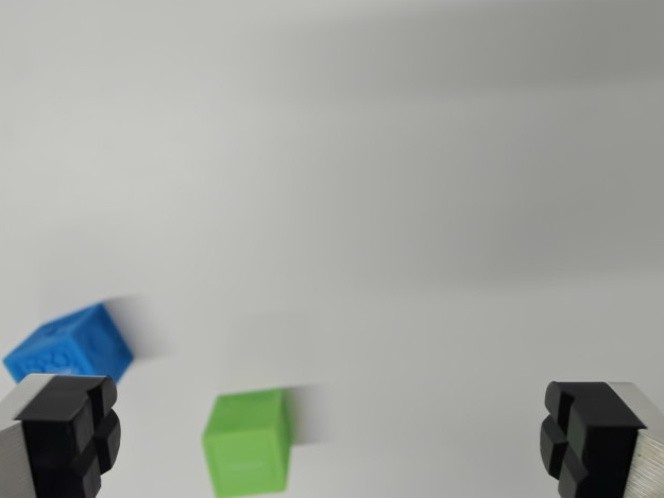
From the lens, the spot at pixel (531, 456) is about 0.451 m away.
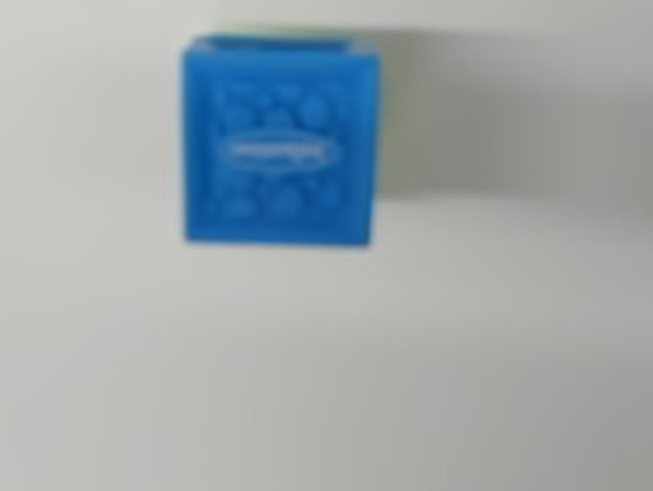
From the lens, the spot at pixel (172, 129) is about 0.437 m away.
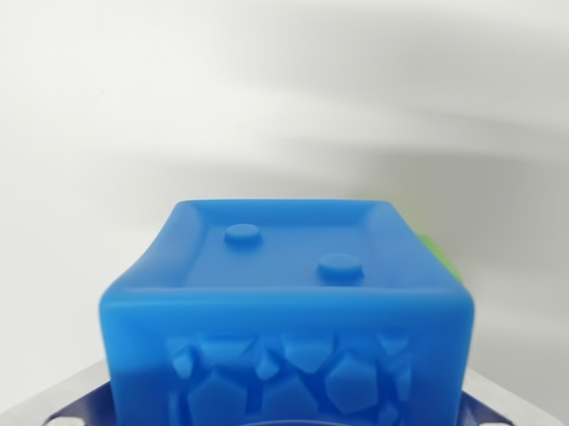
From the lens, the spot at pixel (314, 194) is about 0.238 m away.
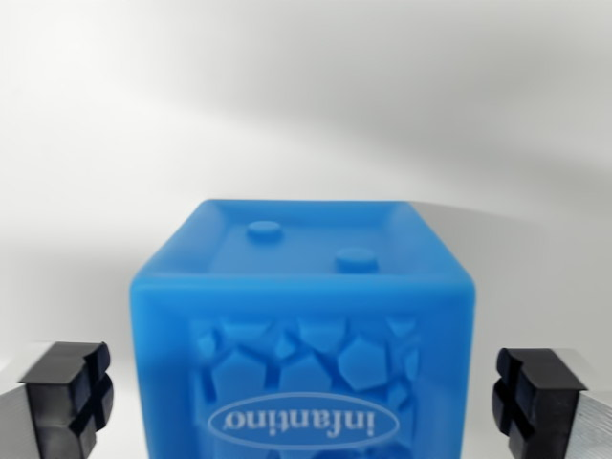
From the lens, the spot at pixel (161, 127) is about 0.120 m away.
